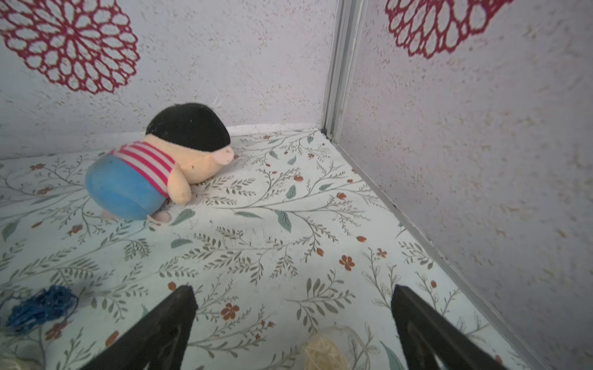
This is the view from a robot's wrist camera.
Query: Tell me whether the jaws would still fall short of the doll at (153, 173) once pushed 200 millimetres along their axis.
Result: No.
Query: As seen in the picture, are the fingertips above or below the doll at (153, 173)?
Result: Below.
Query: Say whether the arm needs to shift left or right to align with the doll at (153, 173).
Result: left
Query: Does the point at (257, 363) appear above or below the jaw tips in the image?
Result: Below.
